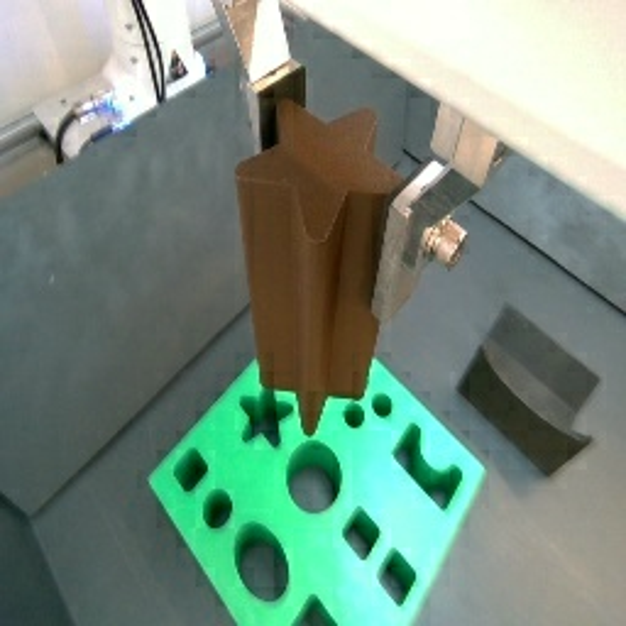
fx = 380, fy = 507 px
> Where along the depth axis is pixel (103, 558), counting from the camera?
37.0 centimetres
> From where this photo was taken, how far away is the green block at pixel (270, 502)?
35.3 centimetres
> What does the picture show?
A gripper holds a brown star-shaped prism above a green board with variously shaped holes, with a dark grey block with a curved recess lying nearby on a grey surface.
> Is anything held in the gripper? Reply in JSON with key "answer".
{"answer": "yes"}
